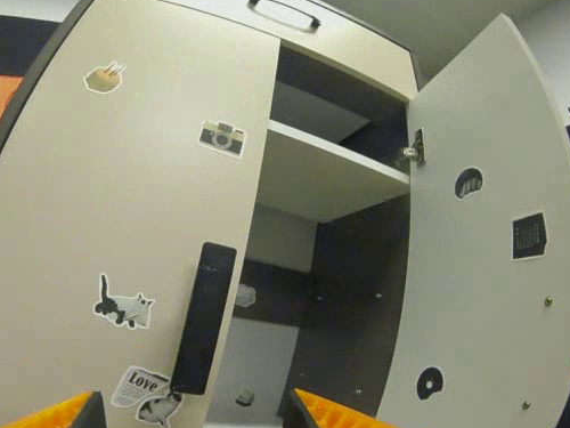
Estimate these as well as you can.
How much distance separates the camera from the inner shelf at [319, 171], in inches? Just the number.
19
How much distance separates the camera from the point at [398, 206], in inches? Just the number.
21
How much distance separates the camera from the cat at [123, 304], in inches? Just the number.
11
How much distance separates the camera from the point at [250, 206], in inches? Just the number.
14
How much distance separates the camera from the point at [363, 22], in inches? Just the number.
22
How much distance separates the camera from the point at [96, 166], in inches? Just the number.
11
